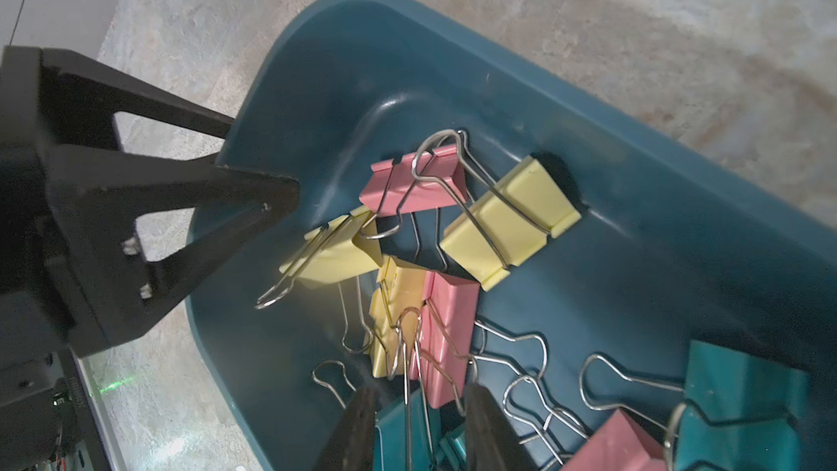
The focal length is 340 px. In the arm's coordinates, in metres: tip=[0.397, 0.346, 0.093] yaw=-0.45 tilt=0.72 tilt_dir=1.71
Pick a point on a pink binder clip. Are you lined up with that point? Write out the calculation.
Pink binder clip: pixel (449, 308)
Where the gripper would land if it went straight down: (486, 343)
Offset right in the image ≈ -0.011 m
Offset up in the image ≈ 0.017 m
Image right, in the arm's axes = (cos(yaw), sin(yaw)) = (cos(-0.45), sin(-0.45)) = (0.900, -0.435)
Image up, in the arm's axes = (-sin(yaw), cos(yaw)) = (0.435, 0.900)
Move = offset right * image right + offset up * image up = -0.011 * (0.900, -0.435) + 0.017 * (0.435, 0.900) = (-0.003, 0.020) m
Target = tip + move = (0.397, 0.346) + (-0.003, 0.020) = (0.394, 0.366) m
Length of the move = sqrt((-0.003)^2 + 0.020^2) = 0.02022 m
Lined up (within 0.02 m)? 0.02022 >= 0.02, so no
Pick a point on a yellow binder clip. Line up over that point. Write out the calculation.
Yellow binder clip: pixel (522, 213)
Where the gripper would land if it went straight down: (486, 343)
Offset right in the image ≈ 0.021 m
Offset up in the image ≈ 0.055 m
Image right, in the arm's axes = (cos(yaw), sin(yaw)) = (cos(-0.45), sin(-0.45)) = (0.900, -0.435)
Image up, in the arm's axes = (-sin(yaw), cos(yaw)) = (0.435, 0.900)
Move = offset right * image right + offset up * image up = 0.021 * (0.900, -0.435) + 0.055 * (0.435, 0.900) = (0.043, 0.040) m
Target = tip + move = (0.397, 0.346) + (0.043, 0.040) = (0.440, 0.386) m
Length of the move = sqrt(0.043^2 + 0.040^2) = 0.059 m
Lined up to begin with (within 0.02 m)? 0.059 >= 0.02, so no
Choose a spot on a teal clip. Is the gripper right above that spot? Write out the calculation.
Teal clip: pixel (731, 442)
Where the gripper would land if it went straight down: (486, 343)
Offset right in the image ≈ 0.082 m
Offset up in the image ≈ -0.013 m
Image right, in the arm's axes = (cos(yaw), sin(yaw)) = (cos(-0.45), sin(-0.45)) = (0.900, -0.435)
Image up, in the arm's axes = (-sin(yaw), cos(yaw)) = (0.435, 0.900)
Move = offset right * image right + offset up * image up = 0.082 * (0.900, -0.435) + (-0.013) * (0.435, 0.900) = (0.068, -0.047) m
Target = tip + move = (0.397, 0.346) + (0.068, -0.047) = (0.465, 0.299) m
Length of the move = sqrt(0.068^2 + (-0.047)^2) = 0.083 m
Lined up (within 0.02 m)? 0.083 >= 0.02, so no
